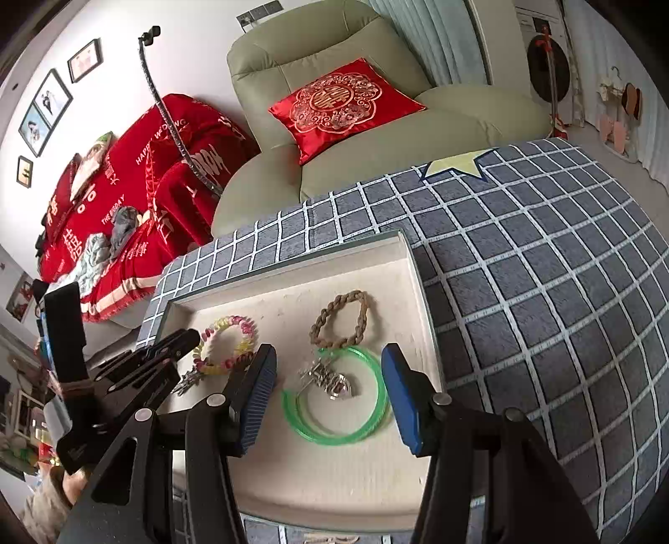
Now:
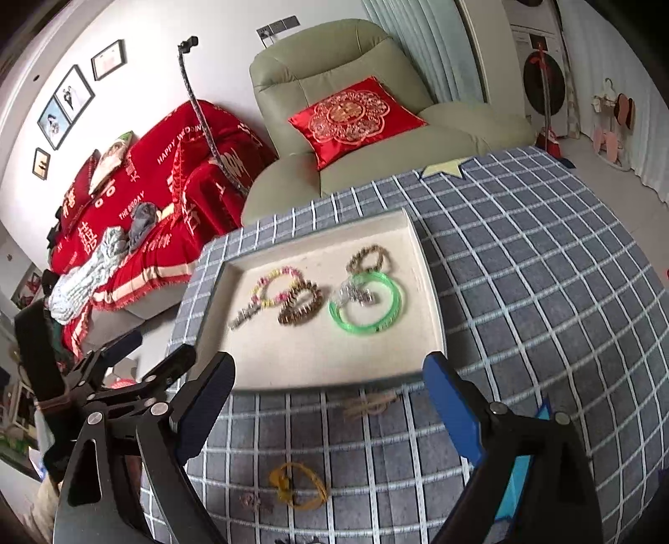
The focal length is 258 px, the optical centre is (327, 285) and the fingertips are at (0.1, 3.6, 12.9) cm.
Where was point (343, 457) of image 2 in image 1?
out of view
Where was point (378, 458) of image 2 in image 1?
out of view
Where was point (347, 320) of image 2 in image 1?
[308, 421]
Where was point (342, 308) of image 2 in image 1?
[302, 400]
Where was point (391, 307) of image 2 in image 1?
[375, 407]
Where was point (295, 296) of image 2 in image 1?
[244, 365]
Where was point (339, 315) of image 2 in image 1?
[297, 411]
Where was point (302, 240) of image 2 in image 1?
[257, 278]
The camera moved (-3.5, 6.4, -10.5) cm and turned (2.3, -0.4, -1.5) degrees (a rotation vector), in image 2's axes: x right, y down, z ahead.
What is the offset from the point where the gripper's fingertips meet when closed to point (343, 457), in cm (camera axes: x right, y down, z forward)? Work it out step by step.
Same point in image 1: out of view, so can't triangulate
Depth ≈ 18.9 cm
Right of the camera ≈ 1.4 cm
Down from the camera ≈ 15.0 cm
From the fingertips = (right, down, depth) - fingertips = (1.4, 15.0, 18.9) - (0.1, 3.6, 12.9) = (1.3, 11.4, 6.0) cm
Between the fingers? no
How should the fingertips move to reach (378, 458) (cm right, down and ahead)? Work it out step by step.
Same point in image 1: out of view, so can't triangulate
Depth ≈ 17.8 cm
Right of the camera ≈ 4.3 cm
Down from the camera ≈ 14.5 cm
From the fingertips = (right, down, depth) - fingertips = (4.3, 14.5, 17.8) - (0.1, 3.6, 12.9) = (4.2, 10.9, 4.9) cm
Between the fingers? no
